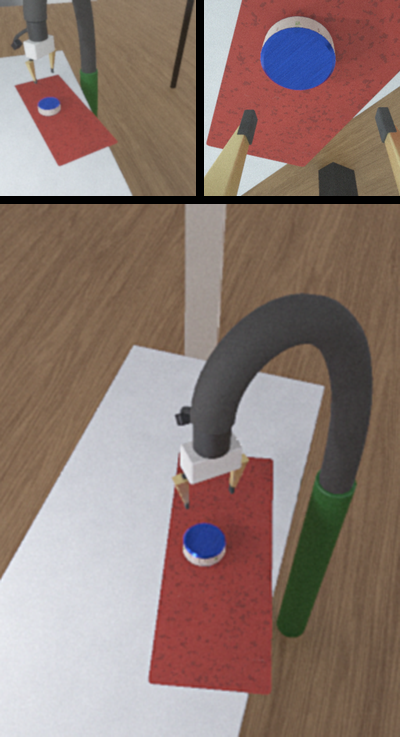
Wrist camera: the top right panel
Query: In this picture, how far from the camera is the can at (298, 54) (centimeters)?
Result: Around 21.9 centimeters.
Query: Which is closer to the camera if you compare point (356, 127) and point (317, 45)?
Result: Point (317, 45).
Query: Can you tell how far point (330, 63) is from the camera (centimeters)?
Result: Around 22.6 centimeters.
